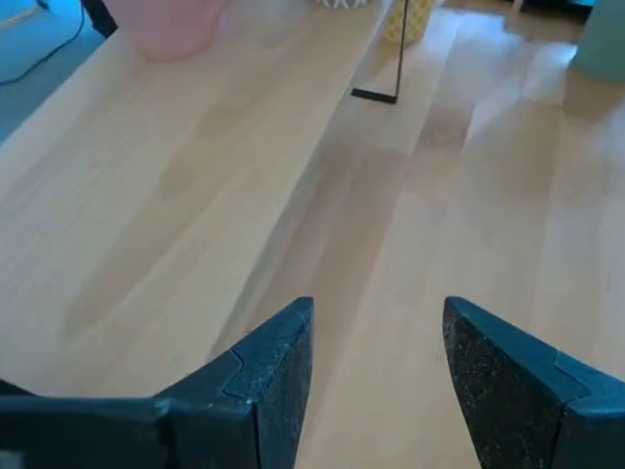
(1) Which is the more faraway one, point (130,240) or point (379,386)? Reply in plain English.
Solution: I think point (379,386).
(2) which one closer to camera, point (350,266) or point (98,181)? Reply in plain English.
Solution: It looks like point (98,181) is nearer.
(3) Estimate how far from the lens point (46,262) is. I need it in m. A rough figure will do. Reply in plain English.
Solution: The depth is 0.23 metres.
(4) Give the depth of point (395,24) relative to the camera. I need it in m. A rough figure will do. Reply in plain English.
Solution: Roughly 0.52 metres.
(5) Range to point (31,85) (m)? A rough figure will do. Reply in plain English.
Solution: Somewhere near 1.81 metres.
